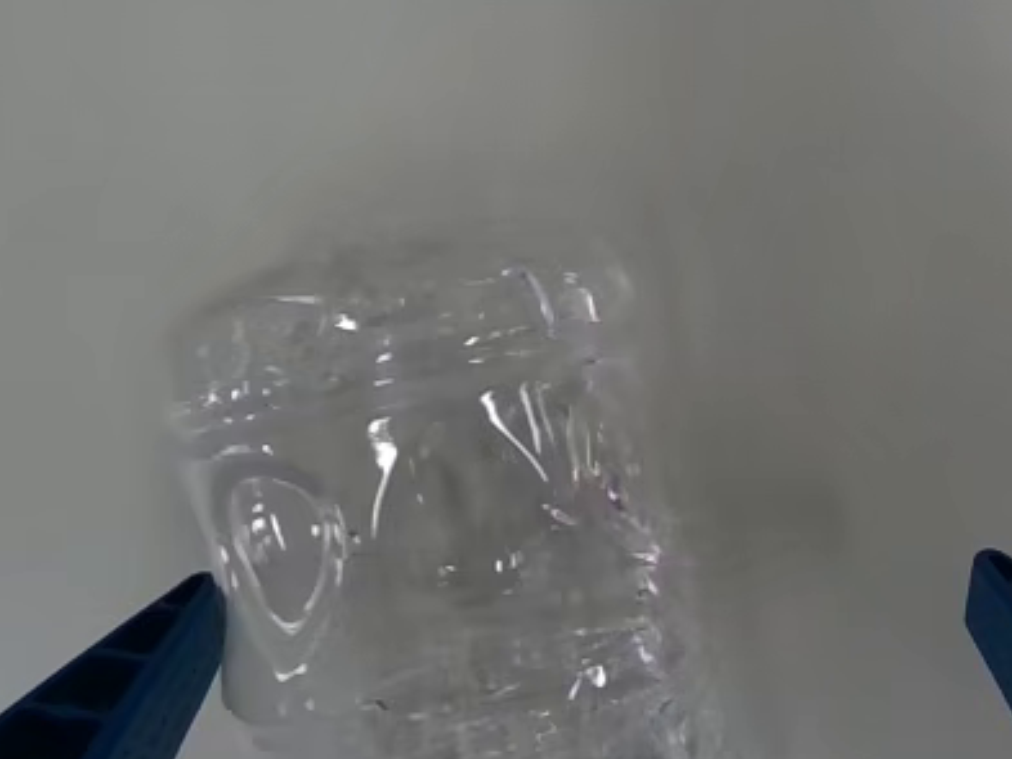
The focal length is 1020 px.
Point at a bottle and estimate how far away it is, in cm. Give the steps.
Pixel: (459, 688)
Edge pixels: (255, 747), (688, 656)
Size in the image = √((688 − 255)² + (747 − 656)²) = 442 px
Physical size ≈ 7.5 cm
Distance = focal length × physical size / size in the image = 1020 × 7.5 / 442 = 17.3 cm
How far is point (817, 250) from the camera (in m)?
0.163
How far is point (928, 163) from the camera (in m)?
0.162
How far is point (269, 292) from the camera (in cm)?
17.4
